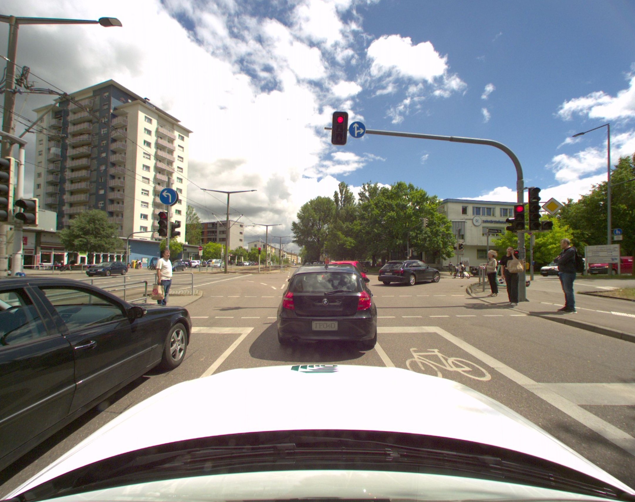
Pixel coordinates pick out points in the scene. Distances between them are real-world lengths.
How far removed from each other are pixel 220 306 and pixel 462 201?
139 feet

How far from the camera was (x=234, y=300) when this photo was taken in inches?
412

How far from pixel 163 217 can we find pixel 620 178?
7446 cm

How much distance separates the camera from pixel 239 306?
29.6 ft

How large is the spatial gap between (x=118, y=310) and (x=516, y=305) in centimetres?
983

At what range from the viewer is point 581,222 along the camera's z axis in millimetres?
21187

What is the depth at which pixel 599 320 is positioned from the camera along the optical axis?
20.7 feet

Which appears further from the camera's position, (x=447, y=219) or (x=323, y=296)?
(x=447, y=219)

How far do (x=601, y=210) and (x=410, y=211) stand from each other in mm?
16914

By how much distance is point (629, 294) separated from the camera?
12936 mm

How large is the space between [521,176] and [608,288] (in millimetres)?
9657

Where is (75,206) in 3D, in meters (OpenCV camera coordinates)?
(-58.06, -10.54, 66.91)

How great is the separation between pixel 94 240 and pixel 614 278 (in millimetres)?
55937

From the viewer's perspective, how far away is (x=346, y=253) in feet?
168

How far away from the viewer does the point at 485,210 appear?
46.0 m

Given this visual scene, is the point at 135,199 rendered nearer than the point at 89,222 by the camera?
No

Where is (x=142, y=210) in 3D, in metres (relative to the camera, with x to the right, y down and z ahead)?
(-39.20, -8.95, 62.89)

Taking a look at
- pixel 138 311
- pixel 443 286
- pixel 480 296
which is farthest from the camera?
pixel 443 286

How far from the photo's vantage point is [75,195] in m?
67.1

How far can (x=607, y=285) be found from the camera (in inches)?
580

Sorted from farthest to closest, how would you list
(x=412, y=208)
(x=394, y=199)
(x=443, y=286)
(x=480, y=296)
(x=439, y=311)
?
(x=394, y=199) > (x=412, y=208) > (x=443, y=286) > (x=480, y=296) > (x=439, y=311)

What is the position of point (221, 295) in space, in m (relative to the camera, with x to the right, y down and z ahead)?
(-4.05, 1.85, 11.77)
